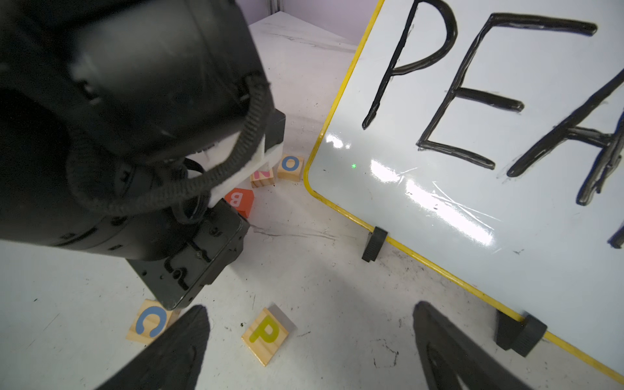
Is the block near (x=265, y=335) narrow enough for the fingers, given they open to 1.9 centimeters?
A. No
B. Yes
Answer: A
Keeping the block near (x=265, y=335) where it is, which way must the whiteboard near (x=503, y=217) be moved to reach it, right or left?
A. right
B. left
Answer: B
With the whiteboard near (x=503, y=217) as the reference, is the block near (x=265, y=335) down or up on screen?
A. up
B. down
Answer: B
